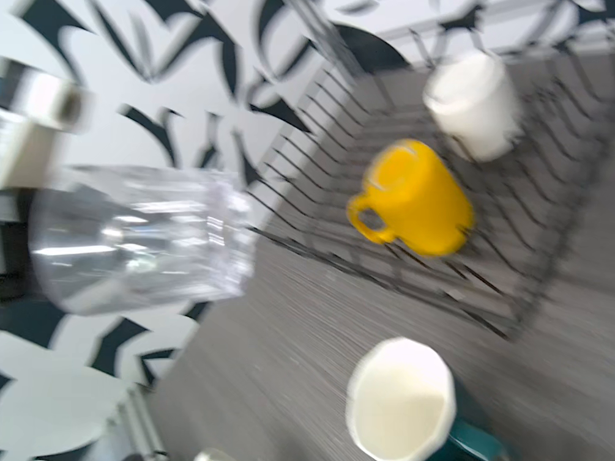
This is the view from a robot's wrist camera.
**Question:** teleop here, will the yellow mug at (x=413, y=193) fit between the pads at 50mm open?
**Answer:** no

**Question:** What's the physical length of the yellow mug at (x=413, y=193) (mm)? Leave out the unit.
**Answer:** 124

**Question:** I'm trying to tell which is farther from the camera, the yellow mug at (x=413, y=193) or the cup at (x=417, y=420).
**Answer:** yellow mug

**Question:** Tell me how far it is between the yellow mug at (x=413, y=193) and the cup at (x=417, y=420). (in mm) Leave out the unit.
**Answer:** 187

